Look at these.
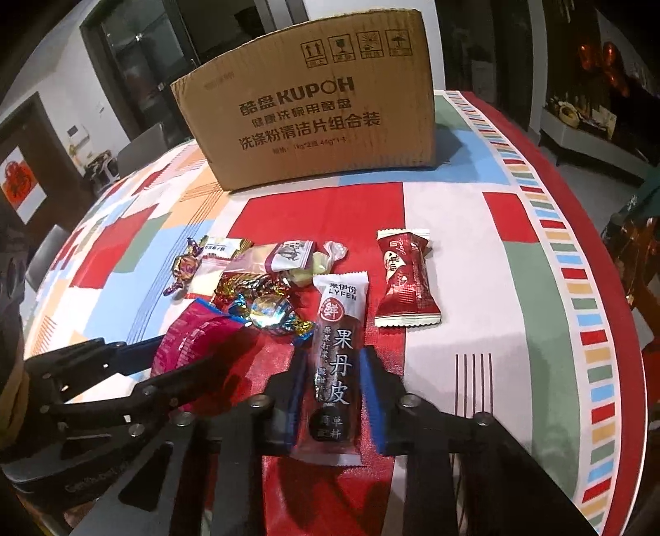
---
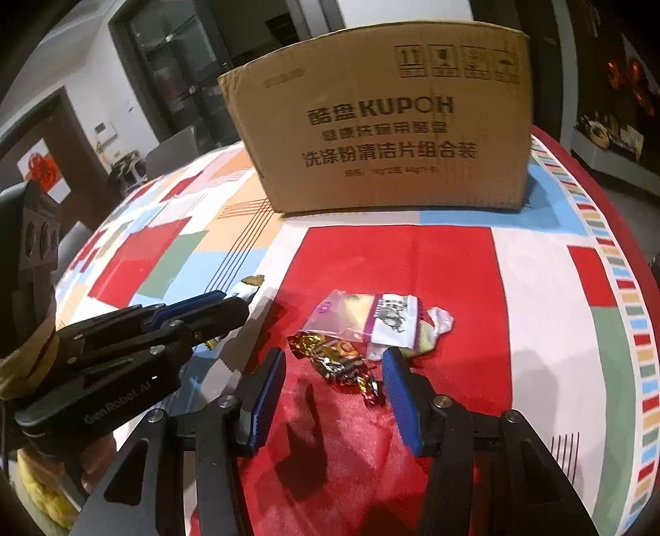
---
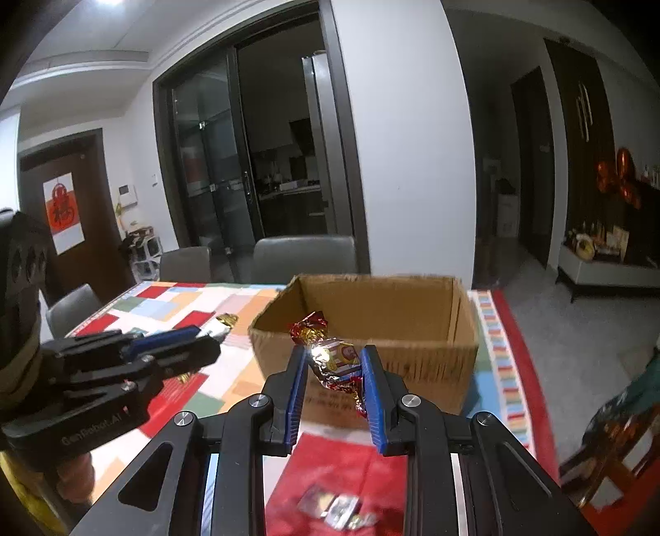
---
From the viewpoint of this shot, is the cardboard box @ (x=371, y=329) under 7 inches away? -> No.
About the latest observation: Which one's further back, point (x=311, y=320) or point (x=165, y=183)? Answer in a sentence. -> Comparing how far point (x=311, y=320) and point (x=165, y=183) are from the camera, the farther is point (x=165, y=183).
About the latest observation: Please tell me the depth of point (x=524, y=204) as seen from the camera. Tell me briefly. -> The depth at point (x=524, y=204) is 94.2 inches.
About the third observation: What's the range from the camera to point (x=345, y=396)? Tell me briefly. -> Point (x=345, y=396) is at a depth of 9.9 inches.
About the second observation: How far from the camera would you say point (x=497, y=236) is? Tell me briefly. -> From the lens, point (x=497, y=236) is about 6.4 inches away.
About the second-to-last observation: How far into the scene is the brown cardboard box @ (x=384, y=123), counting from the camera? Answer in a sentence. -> Along the camera's viewing axis, the brown cardboard box @ (x=384, y=123) is 5.8 inches out.
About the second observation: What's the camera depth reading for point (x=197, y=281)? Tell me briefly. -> The depth of point (x=197, y=281) is 8.7 inches.
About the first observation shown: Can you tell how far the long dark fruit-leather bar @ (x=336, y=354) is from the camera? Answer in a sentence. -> The camera sees the long dark fruit-leather bar @ (x=336, y=354) at a depth of 4.5 inches.
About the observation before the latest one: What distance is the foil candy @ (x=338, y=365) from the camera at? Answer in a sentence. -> The foil candy @ (x=338, y=365) lies at roughly 4.7 inches from the camera.
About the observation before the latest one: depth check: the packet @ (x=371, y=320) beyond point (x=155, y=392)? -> Yes.
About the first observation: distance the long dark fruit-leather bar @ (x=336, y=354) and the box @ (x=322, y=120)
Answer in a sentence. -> The long dark fruit-leather bar @ (x=336, y=354) and the box @ (x=322, y=120) sit about 7.3 inches from each other.
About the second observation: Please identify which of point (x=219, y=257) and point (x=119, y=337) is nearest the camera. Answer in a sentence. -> Between point (x=219, y=257) and point (x=119, y=337), the one that comes first in depth is point (x=119, y=337).
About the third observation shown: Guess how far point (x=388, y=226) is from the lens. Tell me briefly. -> The z-distance from the camera to point (x=388, y=226) is 51.0 inches.
